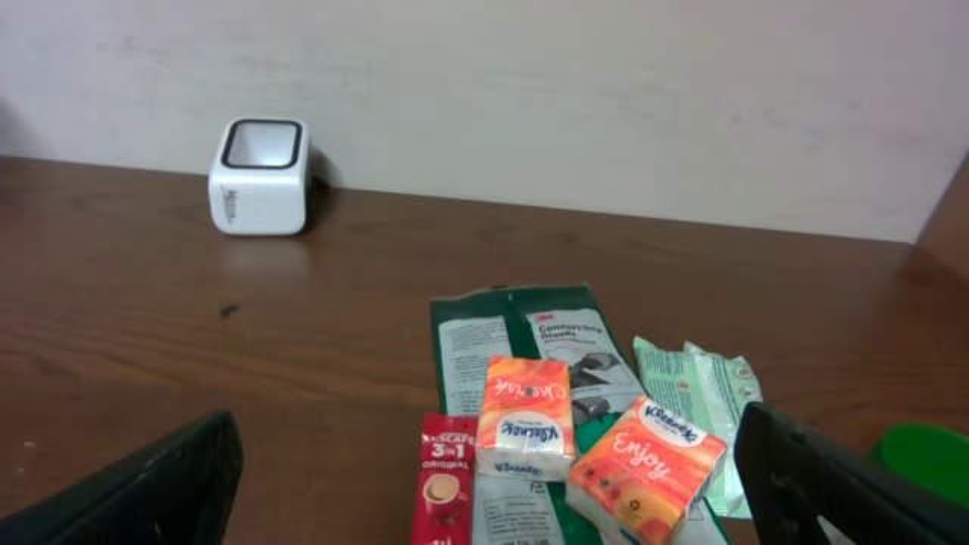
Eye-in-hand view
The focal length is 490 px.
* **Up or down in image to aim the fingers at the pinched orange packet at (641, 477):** down
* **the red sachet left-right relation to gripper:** left
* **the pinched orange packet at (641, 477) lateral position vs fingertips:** 78mm right
